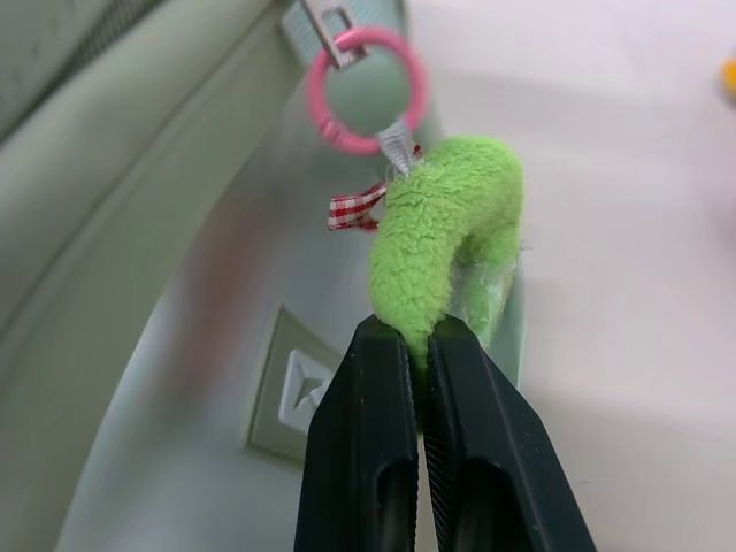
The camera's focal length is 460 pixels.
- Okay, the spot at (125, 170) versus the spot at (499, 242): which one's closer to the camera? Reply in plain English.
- The spot at (125, 170).
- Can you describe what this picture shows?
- A black gripper holds a fuzzy green item with a red checked ribbon and a pink ring, which is up against a metal hook beside a pale wall with a switch or socket plate.
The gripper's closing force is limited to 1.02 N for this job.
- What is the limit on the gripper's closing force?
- 1.02 N
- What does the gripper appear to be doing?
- It appears to be hanging up or taking down a fuzzy item by its ring at a hook.
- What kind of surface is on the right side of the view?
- A plain, pale white surface
